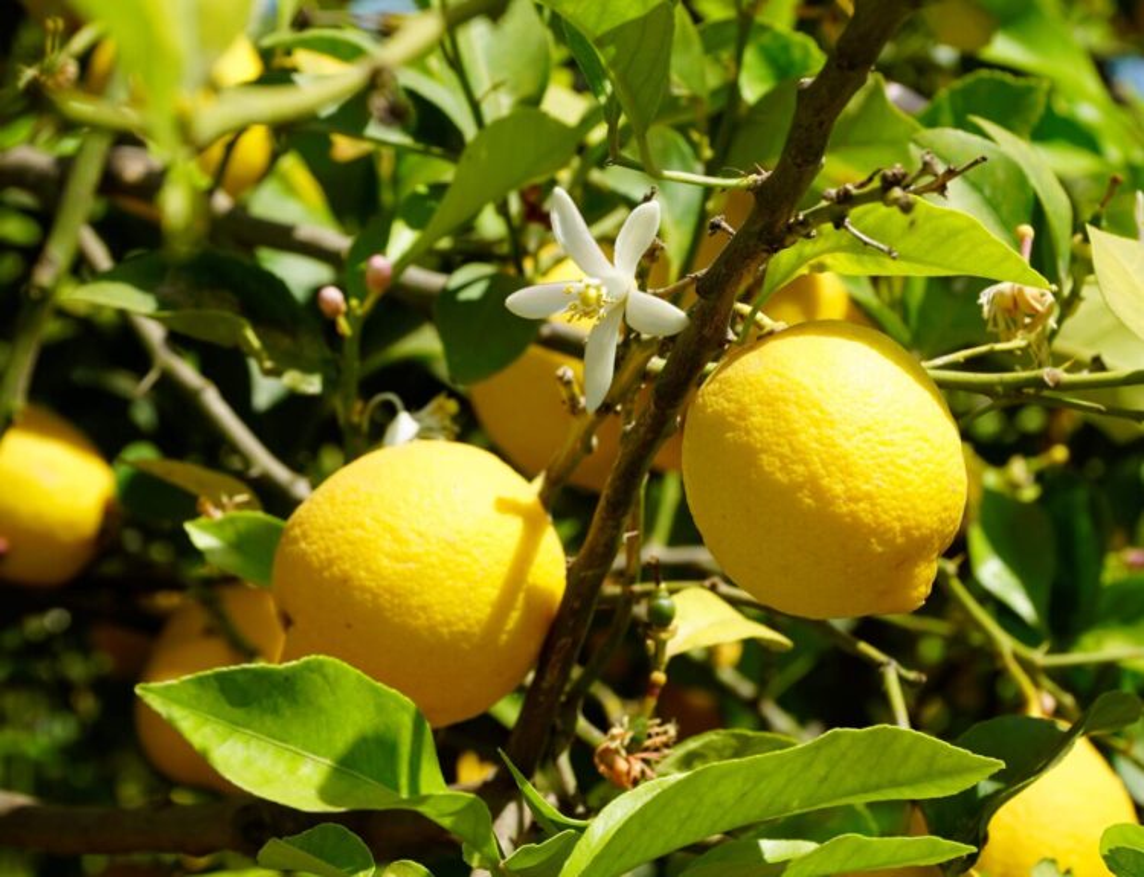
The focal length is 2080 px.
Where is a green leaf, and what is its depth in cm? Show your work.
Pixel: (319, 748)
Edges: (139, 687), (487, 809)
Size in the image = √((487 - 139)² + (809 - 687)²) = 369 px
True size ≈ 7.8 cm
Distance from the camera = focal length · true size / size in the image = 2080 · 7.8 / 369 = 44.0 cm
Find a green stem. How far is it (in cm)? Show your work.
Pixel: (687, 176)
Edges: (610, 162), (755, 186)
Size in the image = √((755 - 610)² + (186 - 162)²) = 147 px
True size ≈ 3.1 cm
Distance from the camera = focal length · true size / size in the image = 2080 · 3.1 / 147 = 43.9 cm
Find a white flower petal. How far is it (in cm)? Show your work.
Pixel: (601, 357)
Edges: (589, 411), (613, 307)
Size in the image = √((613 - 589)² + (411 - 307)²) = 107 px
True size ≈ 2.4 cm
Distance from the camera = focal length · true size / size in the image = 2080 · 2.4 / 107 = 46.7 cm
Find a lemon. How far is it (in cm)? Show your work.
Pixel: (423, 575)
Edges: (286, 530), (554, 615)
Size in the image = √((554 - 286)² + (615 - 530)²) = 281 px
True size ≈ 6.6 cm
Distance from the camera = focal length · true size / size in the image = 2080 · 6.6 / 281 = 48.9 cm
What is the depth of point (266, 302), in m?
0.626
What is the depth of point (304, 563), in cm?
48.5
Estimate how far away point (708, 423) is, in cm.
44.7
